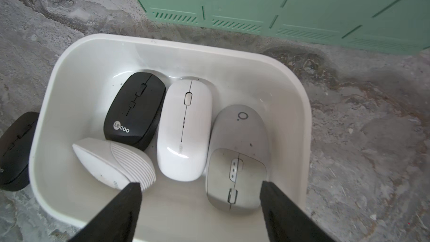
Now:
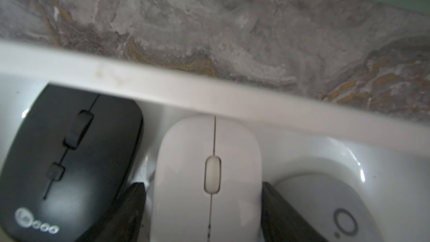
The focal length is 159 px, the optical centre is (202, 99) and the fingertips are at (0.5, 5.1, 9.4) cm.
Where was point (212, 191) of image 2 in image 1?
[187, 104]
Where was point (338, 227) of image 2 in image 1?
[239, 117]
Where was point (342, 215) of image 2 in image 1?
[241, 113]
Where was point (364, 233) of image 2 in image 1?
[250, 118]
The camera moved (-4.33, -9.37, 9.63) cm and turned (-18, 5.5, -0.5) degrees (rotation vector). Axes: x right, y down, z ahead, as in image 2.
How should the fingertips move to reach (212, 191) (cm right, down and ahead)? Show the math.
In image 1: (187, 104)
Lens distortion: small
Corrected for the turn = (187, 104) rotated by (18, -5.5, 0.5) degrees = (171, 52)
Disparity in y = 52 − 191 = -139 px
Pixels from centre = 52 − 99 = -47 px
Depth = (focal length × move down − pixels from centre × move ahead) / disparity = (159 × (-9.37) − (-47) × 9.63) / (-139) = (-1489.83 − (-452.61)) / (-139) = -1037.22 / (-139) = 7.5 cm
Right of the camera ≈ 0.5 cm
Down from the camera ≈ 4.0 cm
From the fingertips = (right, down, depth) − fingertips = (0.5, 4.0, 7.5) − (0.5, 5.1, 9.4) = (0.0, -1.1, -1.9) cm
Between the fingers? no
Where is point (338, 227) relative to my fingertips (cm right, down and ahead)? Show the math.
In image 1: (239, 117)
Lens distortion: small
Corrected for the turn = (239, 117) rotated by (18, -5.5, 0.5) degrees = (224, 67)
Disparity in y = 67 − 227 = -160 px
Pixels from centre = 67 − 99 = -32 px
Depth = (focal length × move down − pixels from centre × move ahead) / disparity = (159 × (-9.37) − (-32) × 9.63) / (-160) = (-1489.83 − (-308.16)) / (-160) = -1181.67 / (-160) = 7.4 cm
Right of the camera ≈ 6.4 cm
Down from the camera ≈ 5.5 cm
From the fingertips = (right, down, depth) − fingertips = (6.4, 5.5, 7.4) − (0.5, 5.1, 9.4) = (5.9, 0.4, -2.0) cm
Between the fingers? no
